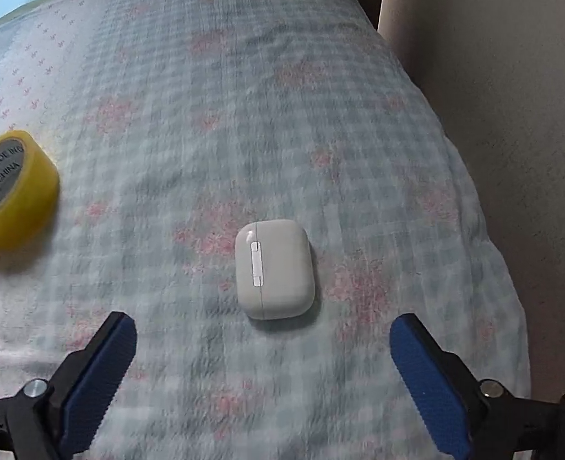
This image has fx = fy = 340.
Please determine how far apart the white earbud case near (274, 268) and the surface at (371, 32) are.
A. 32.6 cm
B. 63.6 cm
A. 32.6 cm
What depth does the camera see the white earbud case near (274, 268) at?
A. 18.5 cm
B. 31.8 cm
A. 18.5 cm
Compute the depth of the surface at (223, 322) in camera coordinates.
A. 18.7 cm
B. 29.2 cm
A. 18.7 cm
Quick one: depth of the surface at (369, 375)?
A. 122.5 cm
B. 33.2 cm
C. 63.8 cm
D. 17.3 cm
D. 17.3 cm
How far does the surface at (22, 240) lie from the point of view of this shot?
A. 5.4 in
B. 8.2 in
B. 8.2 in
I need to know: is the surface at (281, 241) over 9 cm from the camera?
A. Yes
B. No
A. Yes
